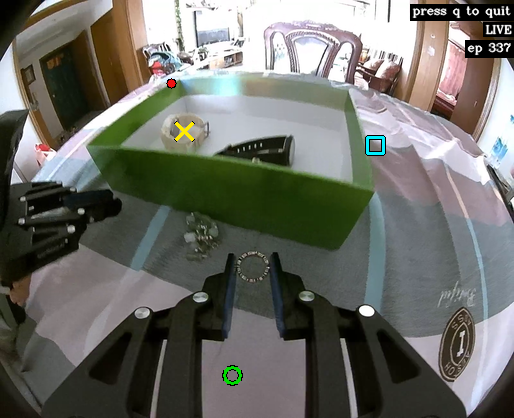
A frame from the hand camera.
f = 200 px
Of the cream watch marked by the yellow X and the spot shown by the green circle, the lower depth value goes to the spot shown by the green circle.
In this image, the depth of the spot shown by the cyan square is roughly 25 cm.
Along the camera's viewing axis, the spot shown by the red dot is 26 cm out.
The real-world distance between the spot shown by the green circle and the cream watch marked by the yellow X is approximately 30 cm.
